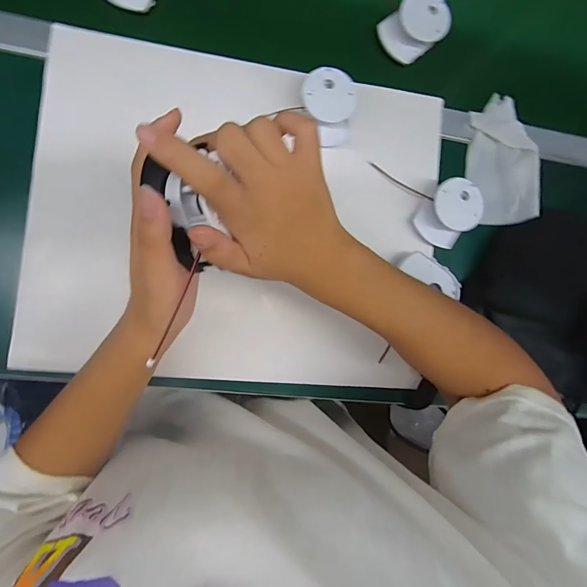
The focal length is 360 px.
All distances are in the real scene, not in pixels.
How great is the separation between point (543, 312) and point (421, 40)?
39.1 cm

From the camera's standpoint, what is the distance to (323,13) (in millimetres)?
920

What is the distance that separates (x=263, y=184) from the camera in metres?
0.230

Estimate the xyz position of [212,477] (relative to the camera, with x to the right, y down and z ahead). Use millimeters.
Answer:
(-61, 132, 269)

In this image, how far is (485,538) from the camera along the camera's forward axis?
246 mm

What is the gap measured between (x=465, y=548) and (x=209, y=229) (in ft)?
0.784

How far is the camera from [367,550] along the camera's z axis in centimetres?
22.7

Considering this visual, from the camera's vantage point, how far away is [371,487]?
0.910ft

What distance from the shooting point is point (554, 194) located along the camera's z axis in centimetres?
50.8

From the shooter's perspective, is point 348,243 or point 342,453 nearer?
point 348,243

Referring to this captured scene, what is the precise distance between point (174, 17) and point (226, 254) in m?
0.874

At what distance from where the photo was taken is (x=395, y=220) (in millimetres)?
473

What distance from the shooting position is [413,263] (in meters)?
0.449

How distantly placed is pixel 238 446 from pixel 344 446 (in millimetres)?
93

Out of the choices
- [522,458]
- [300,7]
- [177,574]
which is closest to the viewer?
[177,574]

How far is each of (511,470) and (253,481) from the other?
180mm

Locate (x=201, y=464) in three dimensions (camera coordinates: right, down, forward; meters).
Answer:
(-0.074, 0.132, 0.287)

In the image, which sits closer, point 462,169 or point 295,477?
point 295,477

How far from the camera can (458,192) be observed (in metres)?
0.451

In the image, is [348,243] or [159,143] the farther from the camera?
[348,243]

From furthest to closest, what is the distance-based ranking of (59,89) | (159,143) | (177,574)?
(59,89) → (177,574) → (159,143)

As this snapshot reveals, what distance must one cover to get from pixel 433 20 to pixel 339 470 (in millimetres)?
513

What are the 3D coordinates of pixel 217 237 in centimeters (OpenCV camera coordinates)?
(-4.8, -3.6, 21.9)
